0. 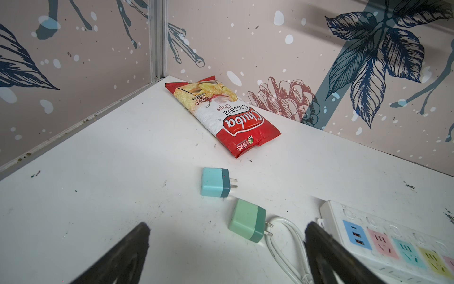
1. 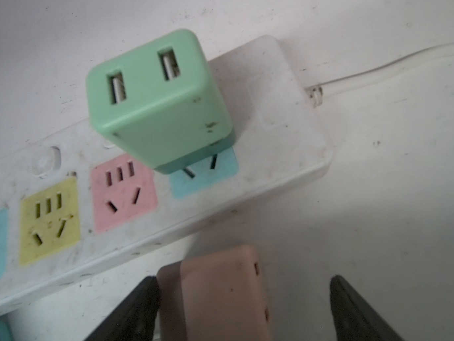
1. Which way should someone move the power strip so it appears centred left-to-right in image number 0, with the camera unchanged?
Left
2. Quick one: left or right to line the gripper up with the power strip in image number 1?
Left
